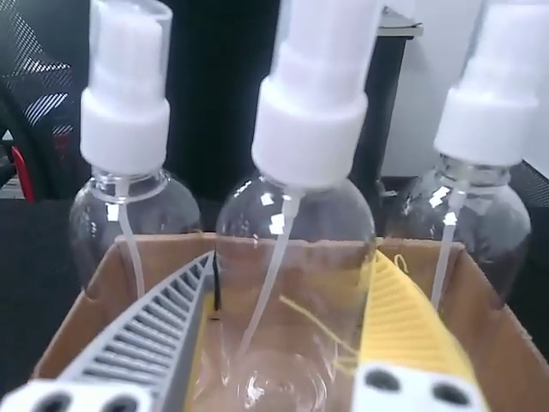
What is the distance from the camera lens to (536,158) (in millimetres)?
1089

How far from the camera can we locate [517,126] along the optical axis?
0.097 m

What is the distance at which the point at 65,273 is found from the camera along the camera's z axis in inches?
9.43

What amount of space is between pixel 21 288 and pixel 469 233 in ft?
0.768

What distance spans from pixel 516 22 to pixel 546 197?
1179 mm

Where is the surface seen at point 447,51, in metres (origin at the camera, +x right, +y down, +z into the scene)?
(0.680, -0.556, 1.456)

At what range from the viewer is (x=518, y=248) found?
0.365ft

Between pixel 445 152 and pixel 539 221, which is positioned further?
pixel 539 221

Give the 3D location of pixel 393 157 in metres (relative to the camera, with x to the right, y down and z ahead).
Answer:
(0.552, -0.185, 1.673)

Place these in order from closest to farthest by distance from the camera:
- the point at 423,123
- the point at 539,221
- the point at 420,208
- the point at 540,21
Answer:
the point at 540,21, the point at 420,208, the point at 539,221, the point at 423,123

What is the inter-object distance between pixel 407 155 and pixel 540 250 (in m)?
1.476

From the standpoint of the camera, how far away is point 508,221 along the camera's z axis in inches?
4.26

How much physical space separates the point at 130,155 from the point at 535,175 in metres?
1.267

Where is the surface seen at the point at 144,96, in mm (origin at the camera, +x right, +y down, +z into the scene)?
(-31, -27, 101)

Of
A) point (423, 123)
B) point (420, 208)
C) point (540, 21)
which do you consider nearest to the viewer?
point (540, 21)

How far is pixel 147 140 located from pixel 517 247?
0.353 ft

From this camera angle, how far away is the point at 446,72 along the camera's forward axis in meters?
1.483

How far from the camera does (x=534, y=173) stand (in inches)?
43.17

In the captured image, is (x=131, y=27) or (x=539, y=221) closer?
(x=131, y=27)

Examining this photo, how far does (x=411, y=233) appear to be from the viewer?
0.120 metres

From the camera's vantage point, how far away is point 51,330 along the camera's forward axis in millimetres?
202

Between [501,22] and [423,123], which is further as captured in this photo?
[423,123]
